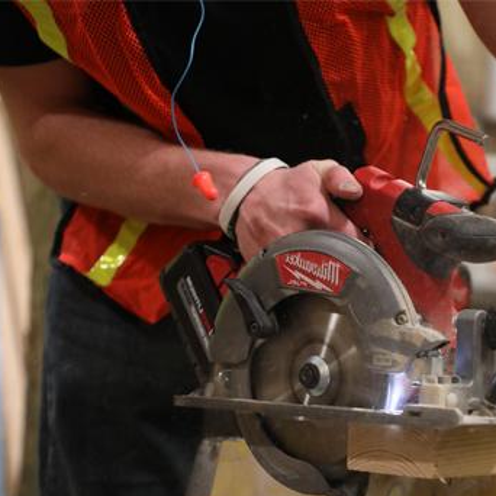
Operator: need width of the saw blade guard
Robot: The span of the saw blade guard from edge to edge is 18 cm.
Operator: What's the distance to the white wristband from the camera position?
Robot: In camera coordinates, the white wristband has a depth of 133 cm.
